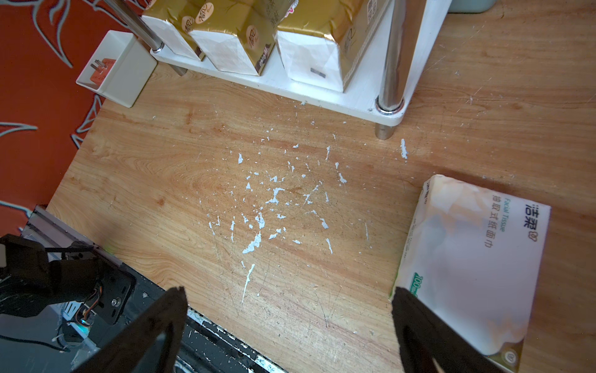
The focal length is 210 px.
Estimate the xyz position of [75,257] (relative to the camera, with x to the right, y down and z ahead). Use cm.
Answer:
(-41.3, 13.5, 39.7)

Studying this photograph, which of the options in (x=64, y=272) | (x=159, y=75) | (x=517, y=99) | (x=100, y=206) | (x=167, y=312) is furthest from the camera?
(x=159, y=75)

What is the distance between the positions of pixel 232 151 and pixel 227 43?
159 mm

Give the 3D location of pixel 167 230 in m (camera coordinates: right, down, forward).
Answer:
(-0.221, 0.080, 0.371)

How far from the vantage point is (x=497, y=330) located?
0.549ft

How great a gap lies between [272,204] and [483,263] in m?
0.245

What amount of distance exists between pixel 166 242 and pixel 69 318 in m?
0.234

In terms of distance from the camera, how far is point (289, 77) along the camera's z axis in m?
0.293

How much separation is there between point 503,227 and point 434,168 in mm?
100

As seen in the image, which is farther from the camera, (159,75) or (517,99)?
(159,75)

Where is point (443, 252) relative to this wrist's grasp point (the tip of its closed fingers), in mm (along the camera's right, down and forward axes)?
(140, 10, 97)

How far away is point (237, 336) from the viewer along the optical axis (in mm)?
281

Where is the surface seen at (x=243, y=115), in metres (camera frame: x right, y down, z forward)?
(-0.091, -0.117, 0.395)

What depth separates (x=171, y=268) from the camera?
1.131 ft

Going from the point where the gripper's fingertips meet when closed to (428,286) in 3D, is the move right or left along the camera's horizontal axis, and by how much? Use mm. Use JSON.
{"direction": "right", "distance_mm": 124}

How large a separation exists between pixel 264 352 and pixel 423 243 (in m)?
0.228

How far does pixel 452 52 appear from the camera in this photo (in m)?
0.306

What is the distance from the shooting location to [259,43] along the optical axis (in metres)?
0.292

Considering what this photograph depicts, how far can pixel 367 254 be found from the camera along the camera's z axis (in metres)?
0.262

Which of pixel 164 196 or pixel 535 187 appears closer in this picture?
pixel 535 187

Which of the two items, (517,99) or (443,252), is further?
(517,99)

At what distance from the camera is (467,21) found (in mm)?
311

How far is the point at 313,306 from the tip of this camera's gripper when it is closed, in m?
0.196

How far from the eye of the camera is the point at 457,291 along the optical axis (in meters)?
0.181

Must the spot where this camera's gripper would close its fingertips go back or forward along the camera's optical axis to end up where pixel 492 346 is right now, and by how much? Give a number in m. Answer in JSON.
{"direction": "forward", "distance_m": 0.070}

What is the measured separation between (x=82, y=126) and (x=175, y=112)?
332 millimetres

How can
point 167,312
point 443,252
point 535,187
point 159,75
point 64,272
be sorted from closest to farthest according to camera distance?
point 167,312
point 443,252
point 535,187
point 64,272
point 159,75
